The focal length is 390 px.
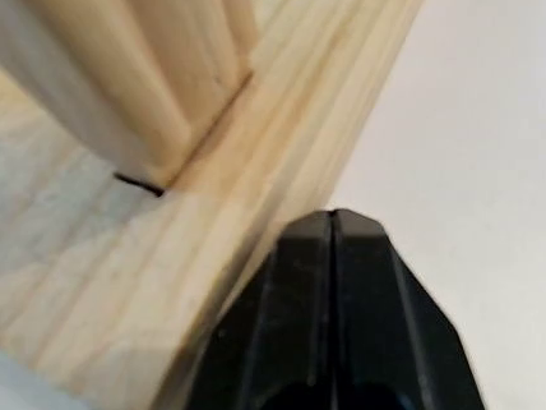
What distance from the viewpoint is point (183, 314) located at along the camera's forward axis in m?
0.07

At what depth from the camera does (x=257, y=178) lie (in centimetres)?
8.8

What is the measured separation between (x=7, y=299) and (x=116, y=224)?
25 mm

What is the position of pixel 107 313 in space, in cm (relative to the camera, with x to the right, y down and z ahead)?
(-3.1, 2.1, 7.8)

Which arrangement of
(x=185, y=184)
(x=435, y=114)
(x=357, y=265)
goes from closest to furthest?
(x=357, y=265) → (x=185, y=184) → (x=435, y=114)

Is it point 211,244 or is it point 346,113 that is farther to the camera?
point 346,113

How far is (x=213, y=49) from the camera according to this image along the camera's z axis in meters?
0.08

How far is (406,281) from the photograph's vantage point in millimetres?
67

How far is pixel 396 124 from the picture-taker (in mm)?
116

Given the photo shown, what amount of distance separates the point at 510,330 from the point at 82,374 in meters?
0.09

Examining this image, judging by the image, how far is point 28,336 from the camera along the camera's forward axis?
0.259 feet

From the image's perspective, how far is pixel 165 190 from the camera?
8.9 cm

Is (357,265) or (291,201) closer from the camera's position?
(357,265)

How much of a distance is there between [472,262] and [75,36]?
9.2 centimetres

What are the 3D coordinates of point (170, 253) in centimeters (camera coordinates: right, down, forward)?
(-2.1, 1.0, 8.2)

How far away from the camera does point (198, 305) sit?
0.08m

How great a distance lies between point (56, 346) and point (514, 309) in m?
0.10

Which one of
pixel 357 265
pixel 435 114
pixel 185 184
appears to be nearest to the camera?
pixel 357 265

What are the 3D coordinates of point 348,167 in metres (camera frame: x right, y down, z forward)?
(0.022, -0.011, 0.111)

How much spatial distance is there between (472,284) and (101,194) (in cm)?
8.8

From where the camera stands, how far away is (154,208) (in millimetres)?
88

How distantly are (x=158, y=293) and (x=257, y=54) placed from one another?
69mm
